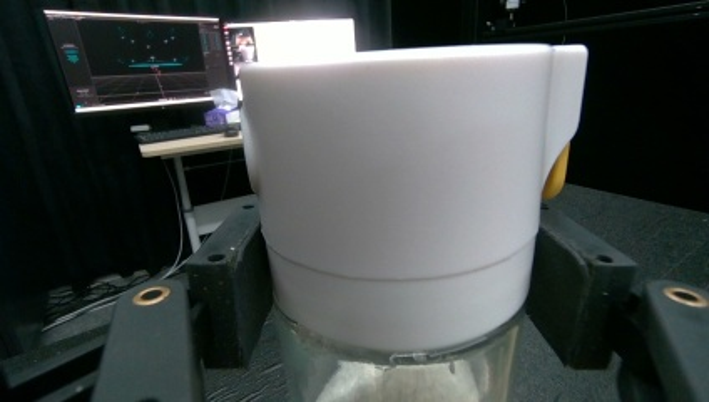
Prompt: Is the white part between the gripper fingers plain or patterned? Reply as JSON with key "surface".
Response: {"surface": "plain"}

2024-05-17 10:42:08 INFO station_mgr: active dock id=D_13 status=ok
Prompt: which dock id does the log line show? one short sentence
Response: The active dock id is D_13.

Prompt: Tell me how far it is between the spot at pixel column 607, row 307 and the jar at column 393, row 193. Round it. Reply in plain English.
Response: Straight-line distance, the spot at pixel column 607, row 307 to the jar at column 393, row 193: 5 centimetres.

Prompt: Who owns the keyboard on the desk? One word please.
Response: Unknown

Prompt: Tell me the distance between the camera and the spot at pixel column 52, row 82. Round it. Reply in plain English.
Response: Looking through the camera, the spot at pixel column 52, row 82 is about 150 centimetres away.

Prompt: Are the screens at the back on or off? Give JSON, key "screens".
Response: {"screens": "on"}

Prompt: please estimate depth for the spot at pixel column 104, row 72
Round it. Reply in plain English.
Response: From where the picture was taken, the spot at pixel column 104, row 72 is about 137 centimetres away.

